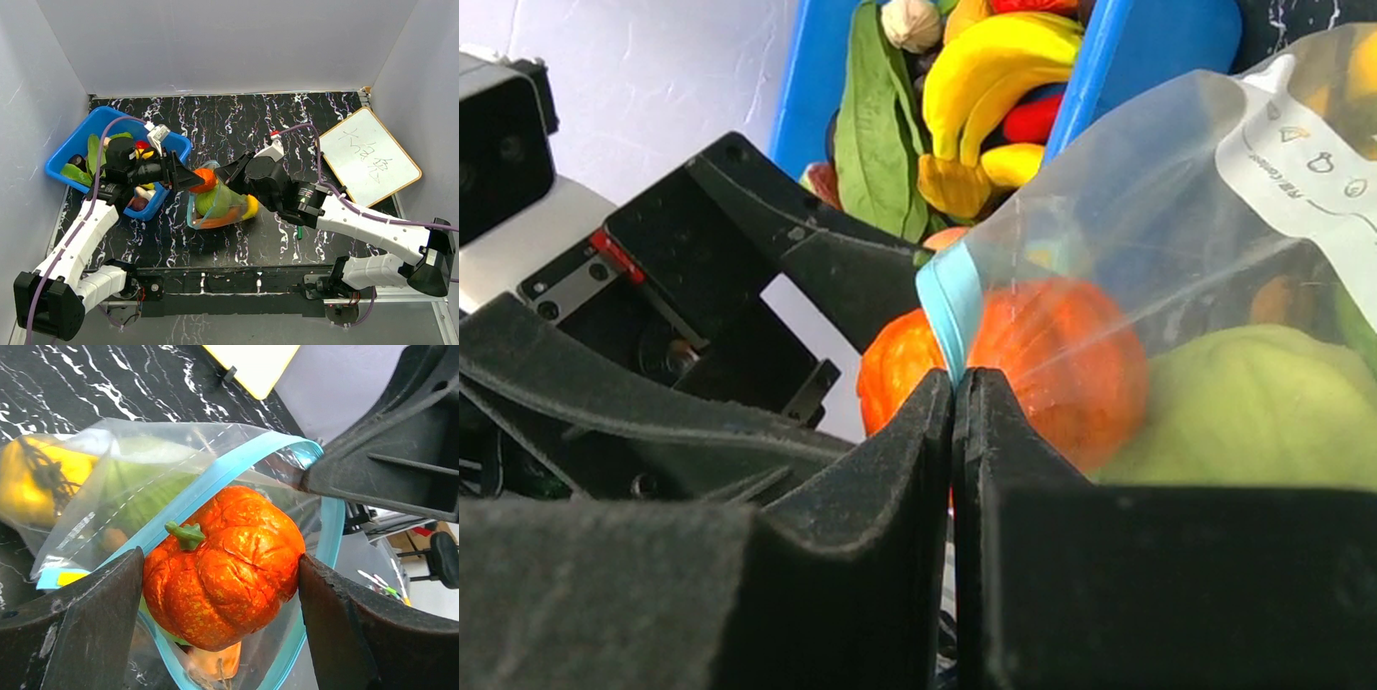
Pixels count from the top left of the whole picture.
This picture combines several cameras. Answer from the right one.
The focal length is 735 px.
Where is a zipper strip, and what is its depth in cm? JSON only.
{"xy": [949, 300], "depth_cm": 16.2}
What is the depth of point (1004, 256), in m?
0.174
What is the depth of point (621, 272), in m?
0.228
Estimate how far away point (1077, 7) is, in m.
0.485
